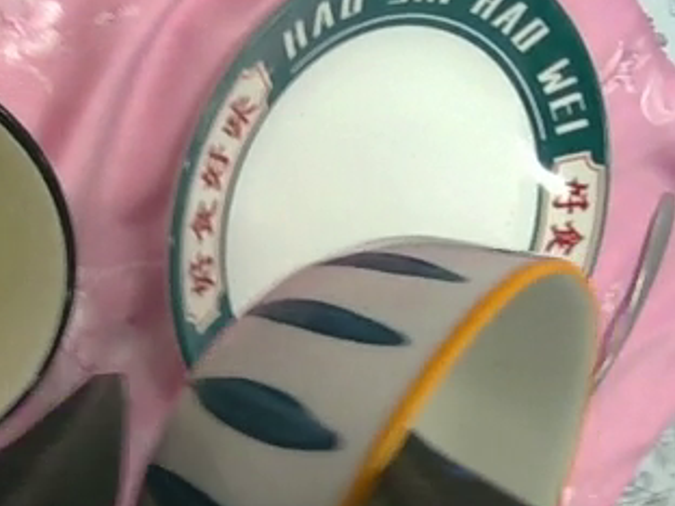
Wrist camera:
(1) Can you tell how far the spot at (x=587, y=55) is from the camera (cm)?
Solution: That's 34.2 cm.
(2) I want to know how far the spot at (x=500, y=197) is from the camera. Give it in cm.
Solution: Estimated at 35.8 cm.
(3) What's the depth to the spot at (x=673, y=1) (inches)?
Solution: The depth is 15.8 in.
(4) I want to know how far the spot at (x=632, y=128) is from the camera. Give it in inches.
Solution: That's 15.3 in.
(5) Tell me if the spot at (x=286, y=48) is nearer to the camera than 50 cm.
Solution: Yes
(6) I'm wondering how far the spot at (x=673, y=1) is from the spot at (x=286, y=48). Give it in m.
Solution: Estimated: 0.213 m.
